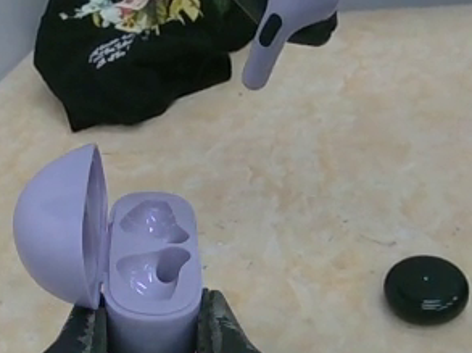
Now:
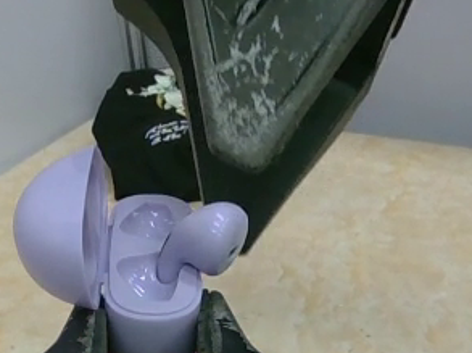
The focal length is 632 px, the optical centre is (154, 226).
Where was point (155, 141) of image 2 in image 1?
[100, 63]
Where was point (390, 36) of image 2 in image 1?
moved
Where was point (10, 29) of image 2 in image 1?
out of view
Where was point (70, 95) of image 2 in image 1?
[4, 31]
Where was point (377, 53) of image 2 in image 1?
moved
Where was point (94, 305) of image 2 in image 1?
on the gripper
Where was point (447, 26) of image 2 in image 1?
out of view
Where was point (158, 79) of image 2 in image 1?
out of view
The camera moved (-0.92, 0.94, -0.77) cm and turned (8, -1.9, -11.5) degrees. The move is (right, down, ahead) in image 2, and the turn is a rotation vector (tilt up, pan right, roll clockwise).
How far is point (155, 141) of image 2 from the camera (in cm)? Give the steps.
Same point in image 1: (100, 63)
Lens distortion: small
Corrected for the turn = (100, 63) rotated by (-8, 1.9, 11.5) degrees = (146, 149)
Parallax in x = 146 - 155 = -9 px, too small to triangulate
Depth ≈ 67.7 cm
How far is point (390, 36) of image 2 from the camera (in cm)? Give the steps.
Same point in image 1: it moved, so can't triangulate
Depth ≈ 19.0 cm
